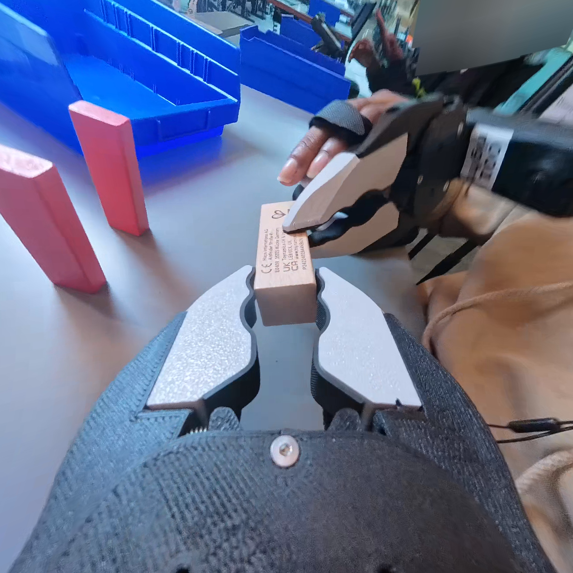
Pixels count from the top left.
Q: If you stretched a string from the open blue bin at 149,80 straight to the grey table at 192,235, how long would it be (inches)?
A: 12.8
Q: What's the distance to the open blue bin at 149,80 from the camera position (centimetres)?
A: 37.1
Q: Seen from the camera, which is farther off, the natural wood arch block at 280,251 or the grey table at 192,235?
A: grey table
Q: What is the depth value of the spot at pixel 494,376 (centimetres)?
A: 17.6
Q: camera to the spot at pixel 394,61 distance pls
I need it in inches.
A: 28.5
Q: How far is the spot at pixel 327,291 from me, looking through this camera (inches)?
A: 4.1
